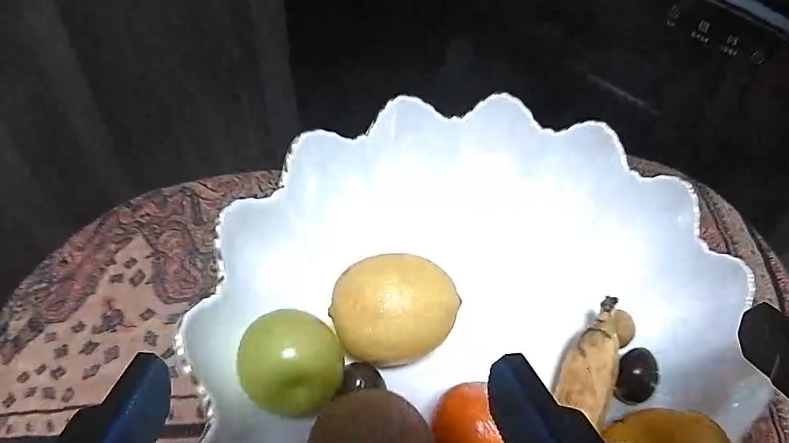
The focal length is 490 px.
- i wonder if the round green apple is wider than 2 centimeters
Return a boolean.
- True
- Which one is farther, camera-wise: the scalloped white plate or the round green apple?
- As for the scalloped white plate and the round green apple, the farther away is the scalloped white plate.
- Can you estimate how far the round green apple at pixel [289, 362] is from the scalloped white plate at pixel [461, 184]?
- The real-world distance between the scalloped white plate and the round green apple is approximately 15 centimeters.
